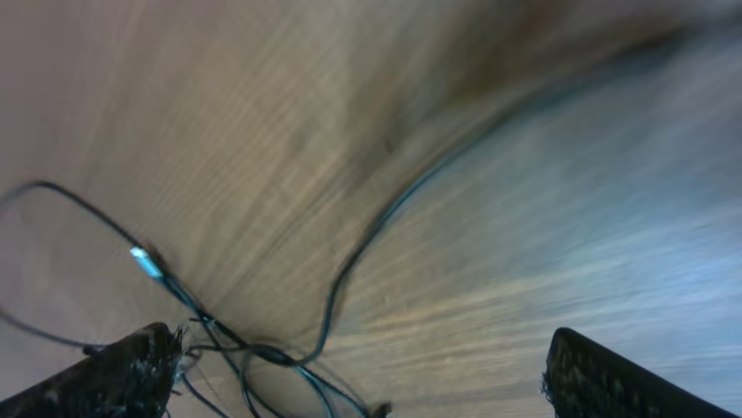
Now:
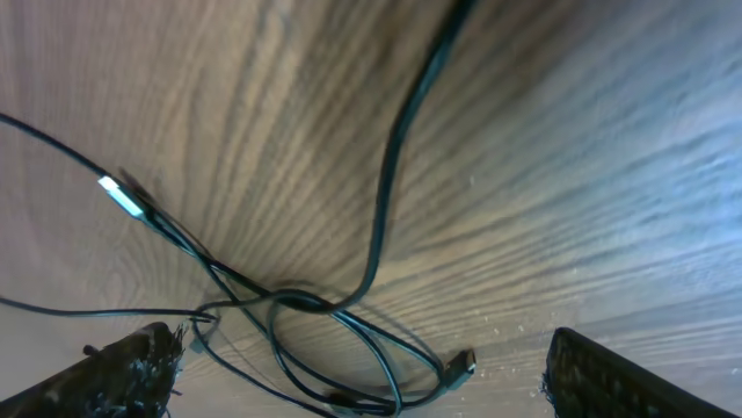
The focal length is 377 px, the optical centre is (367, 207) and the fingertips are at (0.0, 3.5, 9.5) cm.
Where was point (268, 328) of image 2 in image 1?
[241, 370]
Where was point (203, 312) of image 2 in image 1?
[187, 351]
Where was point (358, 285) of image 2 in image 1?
[313, 348]
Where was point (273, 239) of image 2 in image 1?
[255, 308]
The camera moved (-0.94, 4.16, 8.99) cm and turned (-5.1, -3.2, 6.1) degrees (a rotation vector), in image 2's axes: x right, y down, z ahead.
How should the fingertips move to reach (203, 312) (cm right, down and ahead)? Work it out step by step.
Match in image 1: (187, 351)
Lens distortion: small
With the camera's turn undone = (187, 351) rotated by (5.1, 3.2, -6.1) degrees = (231, 327)
Disparity in x = 231 - 203 = 28 px
Pixels from centre = 231 - 367 = -136 px
Depth = (focal length × move right - pixels from centre × move ahead) / disparity = (377 × (-0.94) - (-136) × 8.99) / 28 = (-354.38 - (-1222.64)) / 28 = 868.26 / 28 = 31.0 cm
Right of the camera = (x - centre x) × depth / focal length = (203 - 367) × 31.0 / 377 = -13.5 cm
Down from the camera = (y - centre y) × depth / focal length = (312 - 207) × 31.0 / 377 = 8.6 cm
From the fingertips = (right, down, depth) - fingertips = (-13.5, 8.6, 31.0) - (0.0, 3.5, 9.5) = (-13.5, 5.1, 21.5) cm
Would closing now pinch that exact spot? no
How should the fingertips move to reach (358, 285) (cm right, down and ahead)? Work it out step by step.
Match in image 1: (313, 348)
Lens distortion: small
With the camera's turn undone = (313, 348) rotated by (5.1, 3.2, -6.1) degrees = (349, 314)
Disparity in y = 314 - 285 = 29 px
Pixels from centre = 314 - 207 = 107 px
Depth = (focal length × move down - pixels from centre × move ahead) / disparity = (377 × 4.16 - 107 × 8.99) / 29 = (1568.32 - 961.93) / 29 = 606.39 / 29 = 20.9 cm
Right of the camera = (x - centre x) × depth / focal length = (358 - 367) × 20.9 / 377 = -0.5 cm
Down from the camera = (y - centre y) × depth / focal length = (285 - 207) × 20.9 / 377 = 4.3 cm
From the fingertips = (right, down, depth) - fingertips = (-0.5, 4.3, 20.9) - (0.0, 3.5, 9.5) = (-0.5, 0.8, 11.4) cm
Would closing now pinch that exact spot? no
